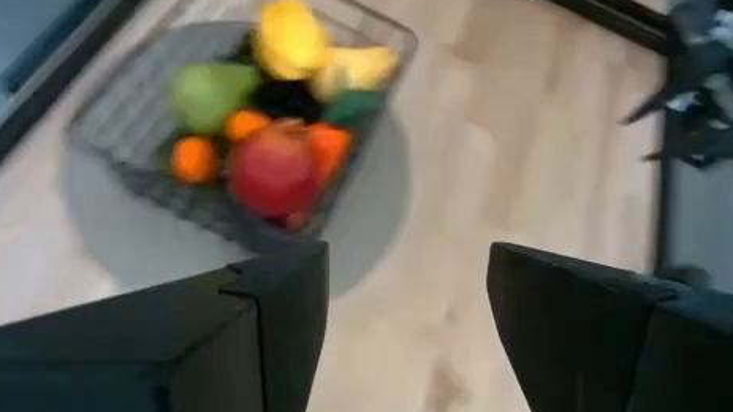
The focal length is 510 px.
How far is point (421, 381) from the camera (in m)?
0.523
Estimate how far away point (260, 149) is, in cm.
45.0
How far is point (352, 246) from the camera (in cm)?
58.0
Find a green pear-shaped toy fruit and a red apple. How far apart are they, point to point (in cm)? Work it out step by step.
Green pear-shaped toy fruit: pixel (212, 86), depth ~ 50.5 cm
Red apple: pixel (273, 167), depth ~ 44.7 cm
Difference across the image ~ 10.7 cm
Depth difference = 50.5 - 44.7 = 5.8 cm
Total distance = sqrt(difference across the image**2 + depth difference**2) = sqrt(10.7**2 + 5.8**2) = 12.2 cm
